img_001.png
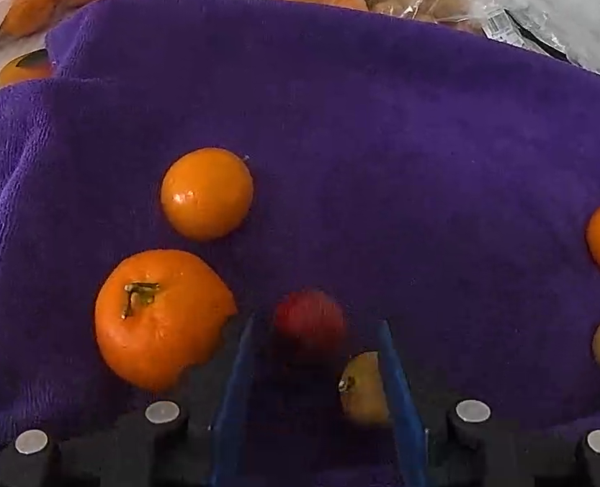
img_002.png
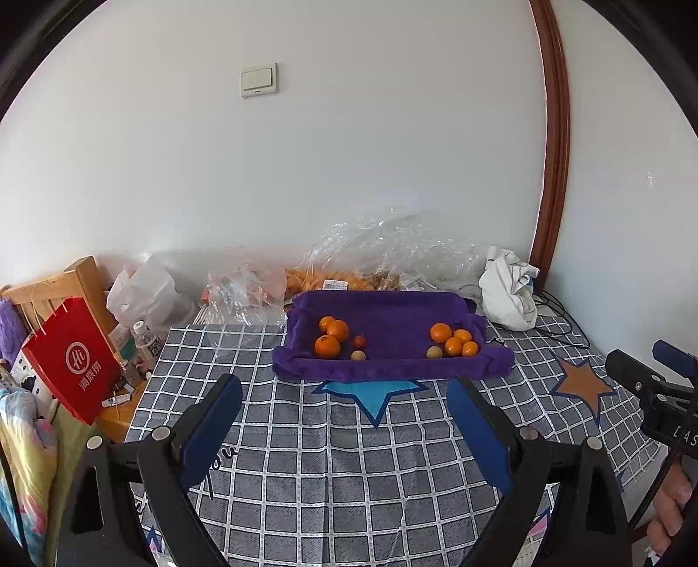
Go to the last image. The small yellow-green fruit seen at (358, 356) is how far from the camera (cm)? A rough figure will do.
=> ~43 cm.
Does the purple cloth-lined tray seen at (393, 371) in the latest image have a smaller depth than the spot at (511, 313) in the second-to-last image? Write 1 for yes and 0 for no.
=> 0
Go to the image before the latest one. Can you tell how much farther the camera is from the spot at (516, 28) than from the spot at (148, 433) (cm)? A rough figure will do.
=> ~17 cm.
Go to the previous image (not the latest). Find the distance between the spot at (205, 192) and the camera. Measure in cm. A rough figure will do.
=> ~14 cm.
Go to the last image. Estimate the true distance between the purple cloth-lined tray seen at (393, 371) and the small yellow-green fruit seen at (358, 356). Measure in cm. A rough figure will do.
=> ~6 cm.
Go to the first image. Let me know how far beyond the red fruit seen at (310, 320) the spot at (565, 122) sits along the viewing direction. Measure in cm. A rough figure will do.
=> ~11 cm.
